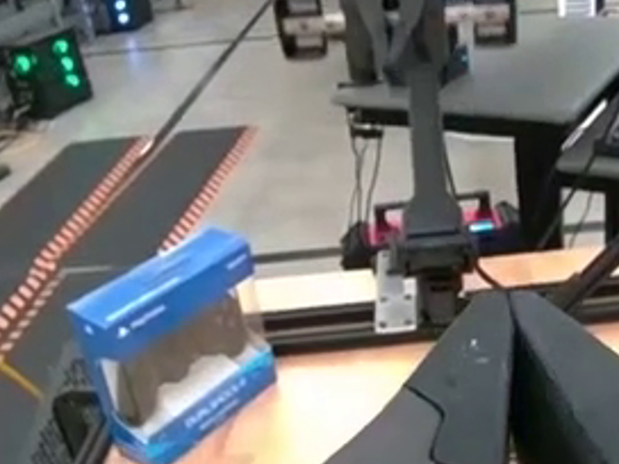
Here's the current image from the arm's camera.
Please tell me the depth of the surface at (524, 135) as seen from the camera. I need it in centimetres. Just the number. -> 110.4
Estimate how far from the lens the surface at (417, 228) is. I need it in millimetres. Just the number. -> 837
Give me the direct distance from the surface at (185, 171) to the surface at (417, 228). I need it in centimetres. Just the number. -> 287.6
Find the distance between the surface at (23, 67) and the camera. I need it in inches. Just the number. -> 178.8
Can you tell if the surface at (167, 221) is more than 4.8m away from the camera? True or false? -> False.
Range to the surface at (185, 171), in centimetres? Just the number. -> 361.5
